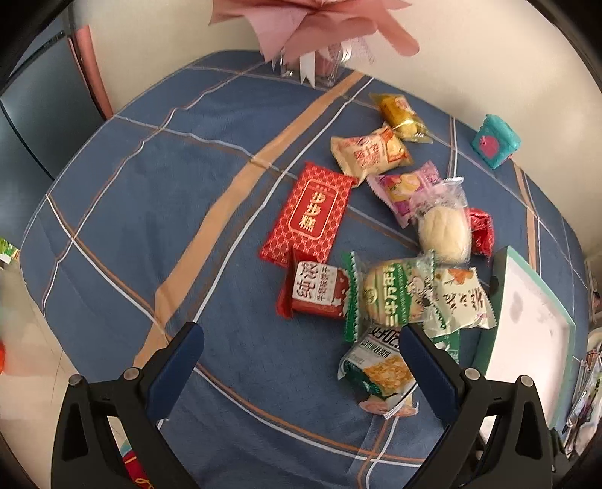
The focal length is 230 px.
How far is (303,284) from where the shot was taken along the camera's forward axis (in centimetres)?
17.5

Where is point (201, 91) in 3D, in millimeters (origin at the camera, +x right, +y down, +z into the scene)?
(-183, -308, 317)

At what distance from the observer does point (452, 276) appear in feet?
0.552

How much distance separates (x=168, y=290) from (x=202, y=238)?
60mm

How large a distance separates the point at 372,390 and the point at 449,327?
8.4 cm

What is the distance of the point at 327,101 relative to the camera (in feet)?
1.028

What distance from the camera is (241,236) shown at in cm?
21.2

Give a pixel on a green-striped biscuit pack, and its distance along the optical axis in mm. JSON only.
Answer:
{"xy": [391, 297], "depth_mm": 152}

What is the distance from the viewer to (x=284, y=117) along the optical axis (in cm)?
28.7

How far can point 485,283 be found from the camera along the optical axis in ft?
0.703

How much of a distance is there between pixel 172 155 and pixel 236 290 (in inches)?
8.01

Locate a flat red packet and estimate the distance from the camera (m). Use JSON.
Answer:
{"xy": [310, 214], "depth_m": 0.214}

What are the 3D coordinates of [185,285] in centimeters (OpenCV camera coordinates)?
(-10.3, 2.4, 19.0)

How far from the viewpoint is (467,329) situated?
0.192 metres

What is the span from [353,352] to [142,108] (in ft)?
1.712

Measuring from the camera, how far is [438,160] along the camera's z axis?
280mm

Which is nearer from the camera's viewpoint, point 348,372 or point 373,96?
point 348,372

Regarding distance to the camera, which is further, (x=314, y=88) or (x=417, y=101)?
(x=417, y=101)

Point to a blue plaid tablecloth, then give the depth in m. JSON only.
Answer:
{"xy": [150, 211], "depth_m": 0.215}
